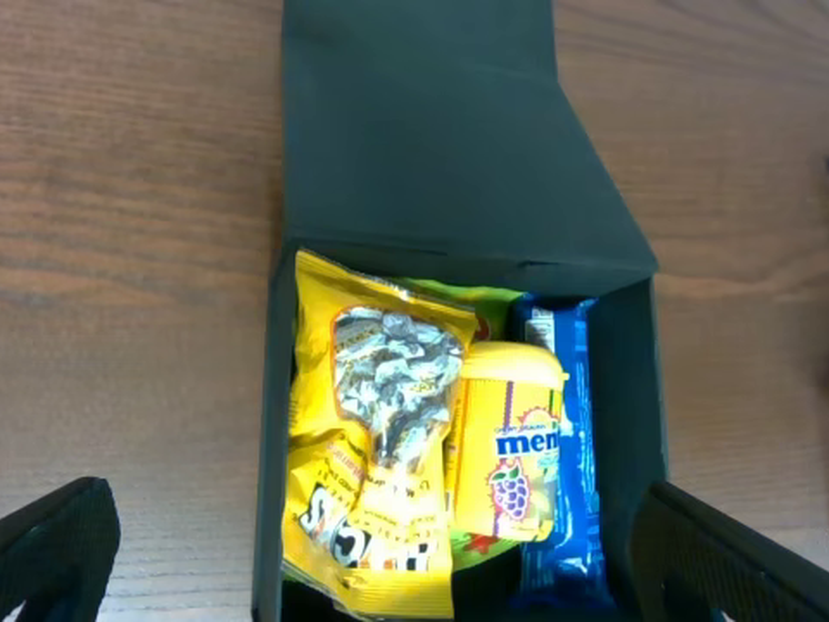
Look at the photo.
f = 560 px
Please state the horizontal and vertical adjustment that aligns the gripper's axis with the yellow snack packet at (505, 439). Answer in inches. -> It's 2.6 in right and 3.9 in down in the gripper's frame.
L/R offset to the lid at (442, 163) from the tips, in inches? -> Should be 1.6 in right.
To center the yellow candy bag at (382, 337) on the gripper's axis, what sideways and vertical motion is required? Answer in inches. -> To line the gripper up with the yellow candy bag at (382, 337) in its own frame, it should move 0.3 in right and 2.0 in down.
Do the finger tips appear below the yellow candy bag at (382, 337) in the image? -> Yes.
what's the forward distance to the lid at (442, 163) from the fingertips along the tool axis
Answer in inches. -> Approx. 9.5 in.
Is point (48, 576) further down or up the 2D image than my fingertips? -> Point (48, 576) is further down in the 2D image.
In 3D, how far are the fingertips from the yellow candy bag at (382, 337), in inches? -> 6.5 in, roughly.
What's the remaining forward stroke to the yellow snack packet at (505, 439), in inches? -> The yellow snack packet at (505, 439): 5.6 in.
